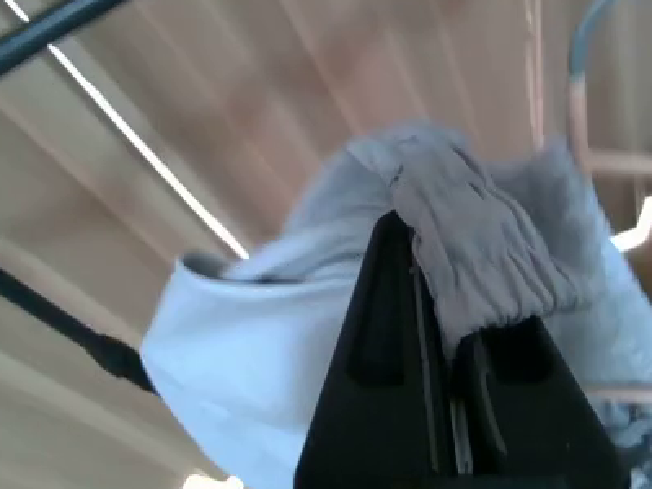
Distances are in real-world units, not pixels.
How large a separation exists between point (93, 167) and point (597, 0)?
2.552 feet

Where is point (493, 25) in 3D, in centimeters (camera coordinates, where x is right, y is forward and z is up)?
(24.8, 76.4, 32.7)

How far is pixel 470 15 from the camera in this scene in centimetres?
74.5

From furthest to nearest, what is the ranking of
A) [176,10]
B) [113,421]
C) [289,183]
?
[113,421] > [289,183] > [176,10]

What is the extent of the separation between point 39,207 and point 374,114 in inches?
18.83

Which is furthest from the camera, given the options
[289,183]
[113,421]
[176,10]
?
[113,421]

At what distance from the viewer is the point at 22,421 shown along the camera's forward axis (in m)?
0.995

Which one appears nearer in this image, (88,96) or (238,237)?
(88,96)

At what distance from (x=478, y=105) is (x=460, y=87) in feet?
0.164

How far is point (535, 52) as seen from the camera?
32.02 inches

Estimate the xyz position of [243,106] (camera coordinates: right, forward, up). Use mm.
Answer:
(-111, 742, 189)

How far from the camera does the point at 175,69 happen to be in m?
0.687

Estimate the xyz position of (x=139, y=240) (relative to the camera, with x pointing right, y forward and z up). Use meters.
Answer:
(-0.278, 0.833, 0.007)

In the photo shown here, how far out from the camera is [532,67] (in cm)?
82.8

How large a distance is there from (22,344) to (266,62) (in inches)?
23.09

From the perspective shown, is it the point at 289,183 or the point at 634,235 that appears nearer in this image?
the point at 289,183

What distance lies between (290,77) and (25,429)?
795 millimetres

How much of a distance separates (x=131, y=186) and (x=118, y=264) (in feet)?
0.469

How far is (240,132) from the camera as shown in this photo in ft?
2.513

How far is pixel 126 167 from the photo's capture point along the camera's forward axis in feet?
2.448

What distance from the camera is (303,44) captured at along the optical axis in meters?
0.712

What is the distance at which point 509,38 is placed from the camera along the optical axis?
78.2 cm

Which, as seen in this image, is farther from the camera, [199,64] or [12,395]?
[12,395]
